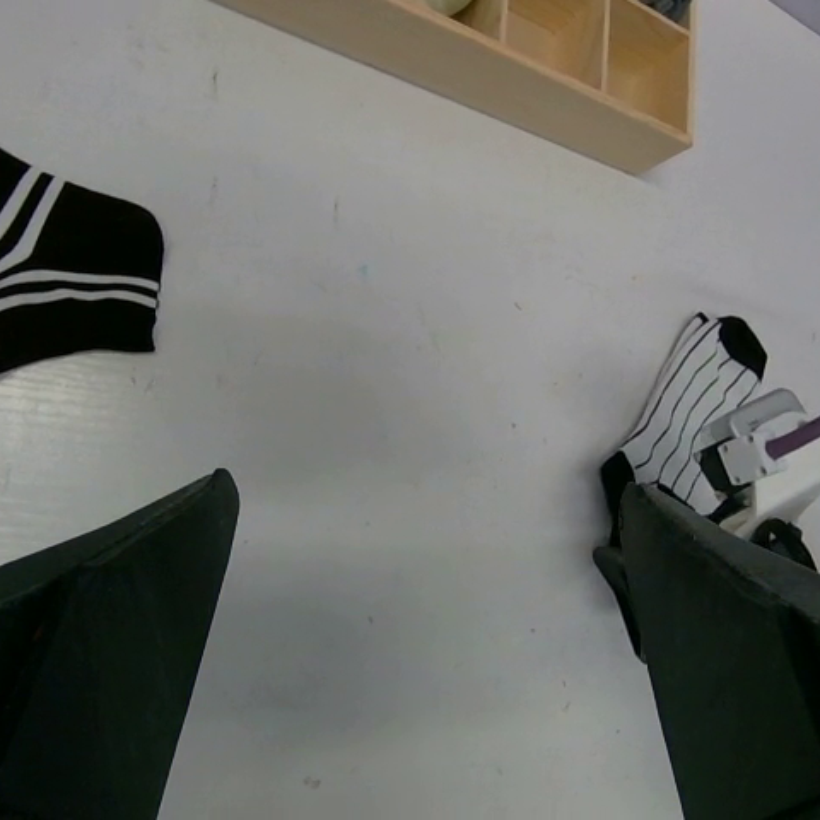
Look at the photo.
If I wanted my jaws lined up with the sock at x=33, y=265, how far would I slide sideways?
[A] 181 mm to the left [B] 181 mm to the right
A
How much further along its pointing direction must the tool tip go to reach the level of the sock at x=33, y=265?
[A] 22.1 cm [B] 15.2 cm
B
